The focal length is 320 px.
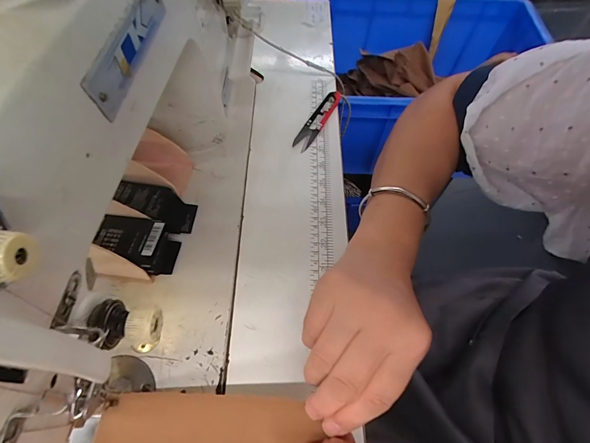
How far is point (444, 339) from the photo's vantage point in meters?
0.413

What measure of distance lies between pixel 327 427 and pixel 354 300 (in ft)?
0.288

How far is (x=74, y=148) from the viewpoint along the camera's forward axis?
0.146m

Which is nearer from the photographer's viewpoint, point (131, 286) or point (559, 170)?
point (559, 170)

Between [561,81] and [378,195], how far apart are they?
160 mm

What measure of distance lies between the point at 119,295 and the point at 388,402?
249 millimetres

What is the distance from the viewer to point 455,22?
723 millimetres

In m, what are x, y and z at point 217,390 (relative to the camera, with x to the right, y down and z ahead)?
(-0.063, 0.138, 0.263)

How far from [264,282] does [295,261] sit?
0.037m

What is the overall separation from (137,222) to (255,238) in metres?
0.111

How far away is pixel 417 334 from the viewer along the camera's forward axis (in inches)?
7.49

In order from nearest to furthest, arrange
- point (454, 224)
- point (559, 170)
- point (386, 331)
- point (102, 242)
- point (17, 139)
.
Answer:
point (17, 139), point (386, 331), point (559, 170), point (102, 242), point (454, 224)

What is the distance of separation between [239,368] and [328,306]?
11.9 cm

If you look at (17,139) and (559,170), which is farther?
(559,170)

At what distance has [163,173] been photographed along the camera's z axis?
36.6 centimetres

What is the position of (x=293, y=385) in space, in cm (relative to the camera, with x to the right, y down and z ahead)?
(-0.1, 13.6, 26.7)

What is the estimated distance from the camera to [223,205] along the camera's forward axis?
0.352m

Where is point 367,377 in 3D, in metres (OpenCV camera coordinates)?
(0.043, 0.092, 0.190)

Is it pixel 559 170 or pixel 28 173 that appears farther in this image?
pixel 559 170

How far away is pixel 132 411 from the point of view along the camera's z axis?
0.250 m

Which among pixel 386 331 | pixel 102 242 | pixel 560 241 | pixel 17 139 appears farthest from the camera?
pixel 560 241

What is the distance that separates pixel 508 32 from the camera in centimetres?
71.7

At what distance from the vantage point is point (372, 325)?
19.5 cm
